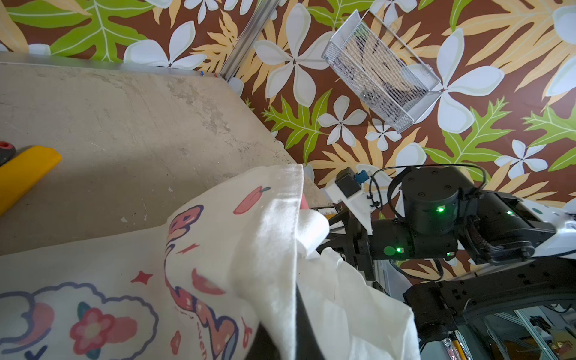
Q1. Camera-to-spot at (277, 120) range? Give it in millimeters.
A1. 722 millimetres

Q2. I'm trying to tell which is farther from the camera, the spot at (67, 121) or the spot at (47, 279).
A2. The spot at (67, 121)

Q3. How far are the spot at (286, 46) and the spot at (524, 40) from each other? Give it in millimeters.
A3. 572 millimetres

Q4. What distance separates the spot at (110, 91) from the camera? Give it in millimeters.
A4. 323 millimetres

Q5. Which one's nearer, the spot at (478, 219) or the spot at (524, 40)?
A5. The spot at (478, 219)

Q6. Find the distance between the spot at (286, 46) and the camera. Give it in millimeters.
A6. 630 millimetres

